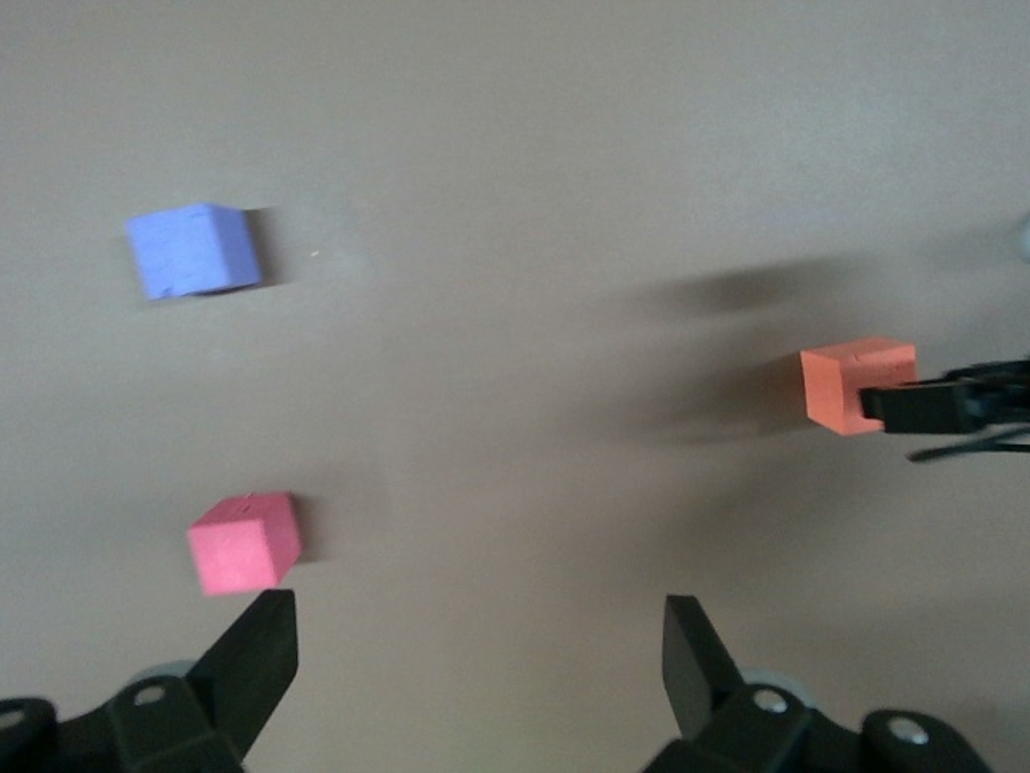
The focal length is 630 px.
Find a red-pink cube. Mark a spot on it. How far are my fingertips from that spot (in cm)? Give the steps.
Where the fingertips would meet: pixel (480, 629), depth ≈ 16.4 cm
Red-pink cube: pixel (245, 545), depth ≈ 49.3 cm
Ahead = object depth - fingertip depth = 49.3 - 16.4 = 32.9 cm
Right of the fingertips ≈ -20.8 cm
Down from the fingertips ≈ 5.8 cm
Distance = sqrt(ahead^2 + right^2 + down^2) = sqrt(32.9^2 + (-20.8)^2 + 5.8^2) = 39.4 cm
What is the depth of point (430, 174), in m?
0.488
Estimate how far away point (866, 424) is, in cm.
46.4
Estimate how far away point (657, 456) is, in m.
0.539
